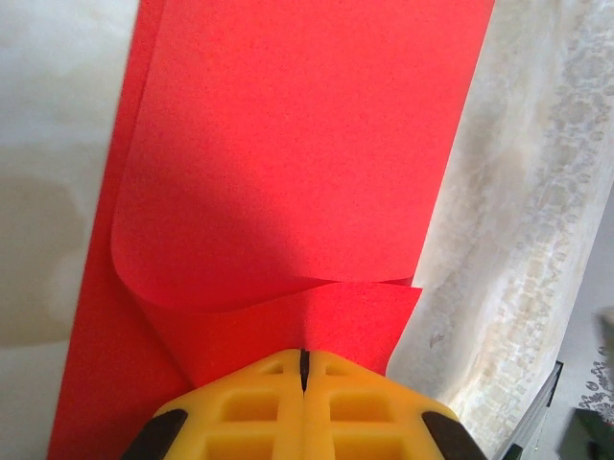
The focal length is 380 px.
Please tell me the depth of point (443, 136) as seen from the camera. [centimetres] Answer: 11.9
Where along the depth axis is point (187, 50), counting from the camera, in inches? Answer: 2.3
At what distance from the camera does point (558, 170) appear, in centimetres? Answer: 23.7
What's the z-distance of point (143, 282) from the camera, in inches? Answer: 2.4
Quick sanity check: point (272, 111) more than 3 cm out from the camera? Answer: Yes
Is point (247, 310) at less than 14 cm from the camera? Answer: Yes
